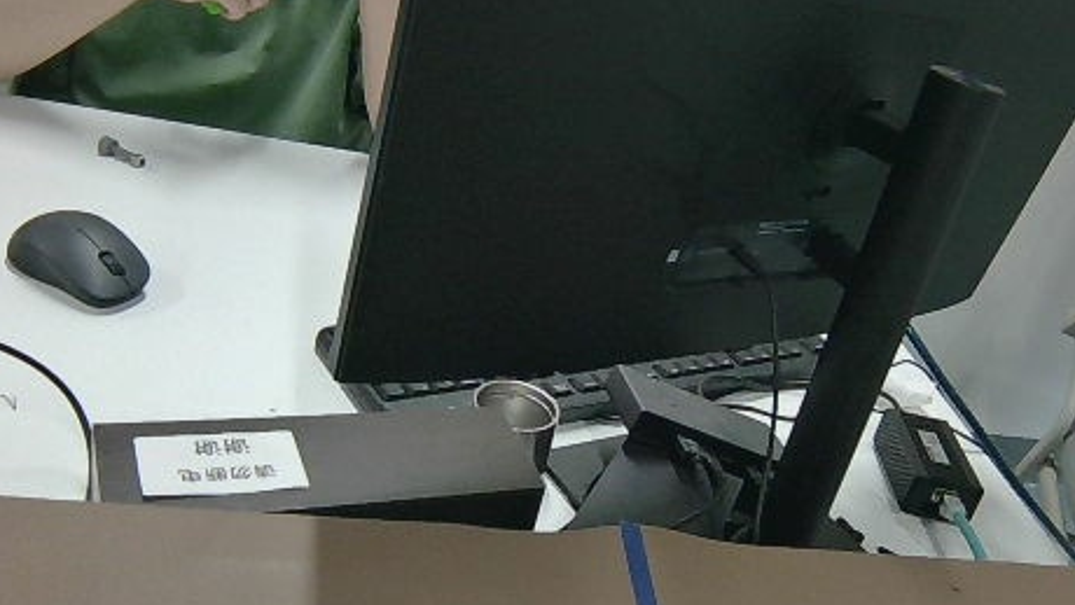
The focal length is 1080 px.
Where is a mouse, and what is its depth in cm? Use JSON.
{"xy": [71, 248], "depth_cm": 76.6}
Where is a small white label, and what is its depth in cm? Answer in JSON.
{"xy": [220, 463], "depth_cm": 55.9}
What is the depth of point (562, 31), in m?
0.464
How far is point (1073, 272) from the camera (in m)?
2.076
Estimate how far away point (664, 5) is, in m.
0.481
